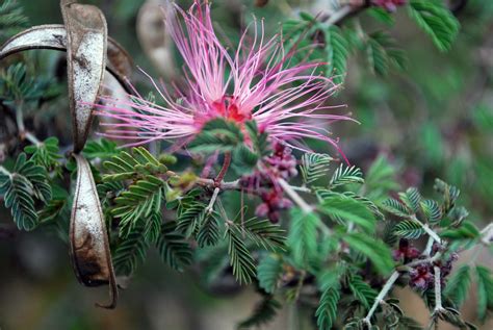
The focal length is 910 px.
The camera's distance to the dried seed pod seen at [89, 234] comes out to 194 millimetres.
The width across the dried seed pod seen at [89, 234] works out to 8 millimetres.
The actual distance between the fern-like leaf seen at [314, 167] and the dried seed pod seen at [89, 234] is close to 51 millimetres.
The distance from the camera to the fern-like leaf seen at [314, 167] is 201 millimetres.
